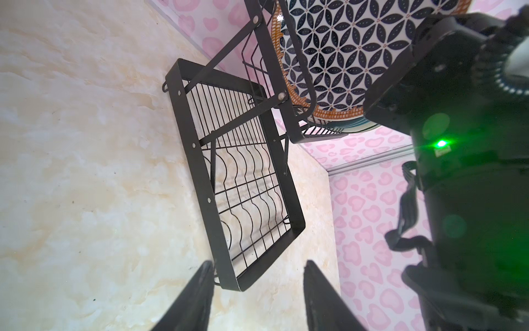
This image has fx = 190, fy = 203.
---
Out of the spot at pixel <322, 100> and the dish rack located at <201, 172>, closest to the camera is the spot at pixel <322, 100>.
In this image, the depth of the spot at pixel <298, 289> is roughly 53.1 cm.
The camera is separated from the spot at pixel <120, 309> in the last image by 24.5 cm.
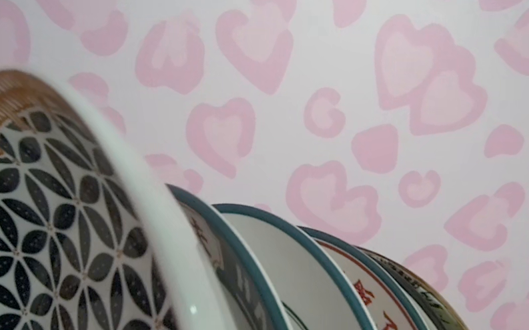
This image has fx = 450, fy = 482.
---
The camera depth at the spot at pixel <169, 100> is 37.2 cm.
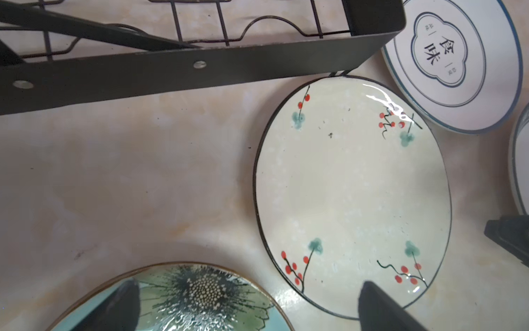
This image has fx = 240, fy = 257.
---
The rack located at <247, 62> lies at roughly 16.4 cm from the camera.
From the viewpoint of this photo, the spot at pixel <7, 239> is 14.8 cm away.
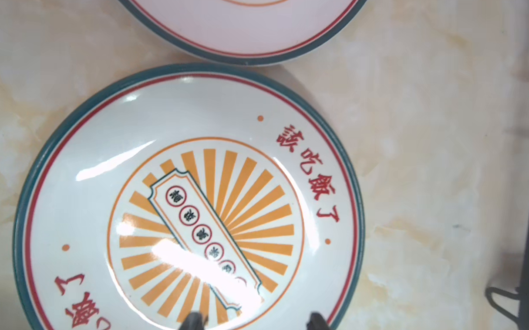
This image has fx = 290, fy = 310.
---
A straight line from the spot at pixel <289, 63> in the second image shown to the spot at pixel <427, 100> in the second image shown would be 12.9 cm long.
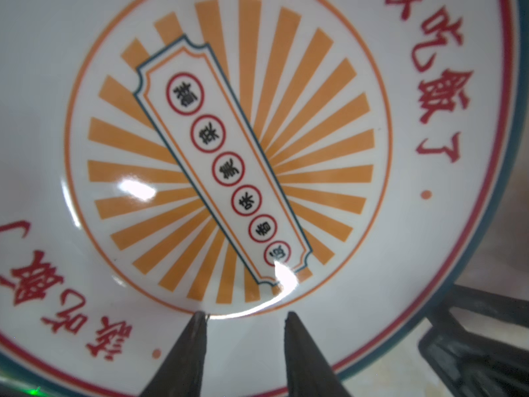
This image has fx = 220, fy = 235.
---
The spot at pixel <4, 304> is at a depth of 6.7 cm.
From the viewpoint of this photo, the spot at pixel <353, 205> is 10.2 cm away.
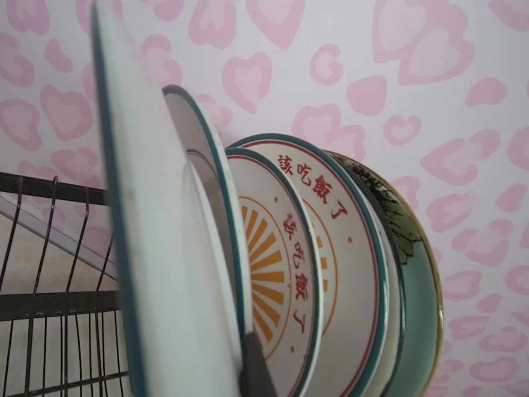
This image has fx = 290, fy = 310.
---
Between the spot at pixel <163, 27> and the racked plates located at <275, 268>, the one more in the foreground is the racked plates located at <275, 268>.
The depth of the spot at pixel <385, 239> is 17.4 cm.
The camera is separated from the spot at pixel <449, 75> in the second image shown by 39.9 cm.
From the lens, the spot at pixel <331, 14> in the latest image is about 31.2 cm away.
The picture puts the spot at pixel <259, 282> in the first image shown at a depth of 43.2 cm.
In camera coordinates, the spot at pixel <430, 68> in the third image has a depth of 28.1 cm.
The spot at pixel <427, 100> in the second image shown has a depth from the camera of 40.3 cm.
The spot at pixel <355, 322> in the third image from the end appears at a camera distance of 22.7 cm.
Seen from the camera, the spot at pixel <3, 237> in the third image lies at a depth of 14.7 cm.
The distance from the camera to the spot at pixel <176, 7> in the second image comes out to 35.3 cm.
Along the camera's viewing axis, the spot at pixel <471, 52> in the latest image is 33.4 cm out.
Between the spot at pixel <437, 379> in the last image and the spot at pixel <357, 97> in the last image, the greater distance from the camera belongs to the spot at pixel <437, 379> in the last image.
